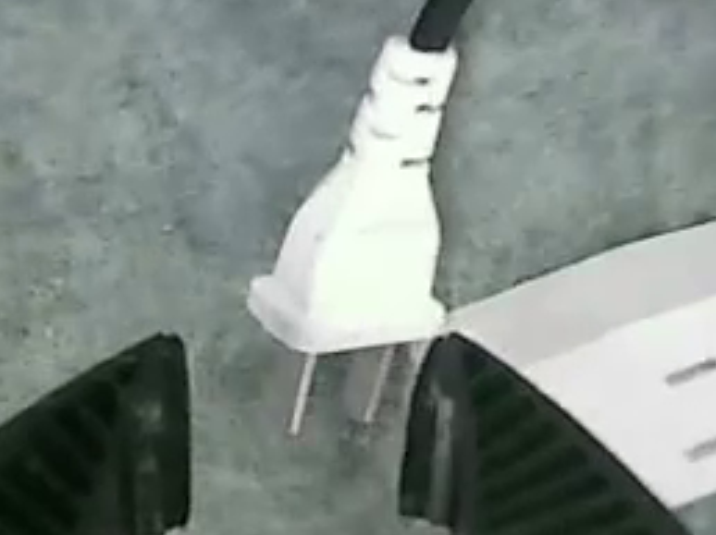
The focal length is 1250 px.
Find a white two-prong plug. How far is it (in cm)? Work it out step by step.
Position in the image: (351, 281)
Edge pixels: (304, 204), (435, 275)
Span in pixels = √((435 - 304)² + (275 - 204)²) = 149 px
Real span ≈ 2.0 cm
Distance from the camera = focal length × real span / span in pixels = 1250 × 2.0 / 149 = 16.8 cm
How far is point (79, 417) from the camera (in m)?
0.116
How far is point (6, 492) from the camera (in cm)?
10.5
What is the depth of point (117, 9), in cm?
15.5
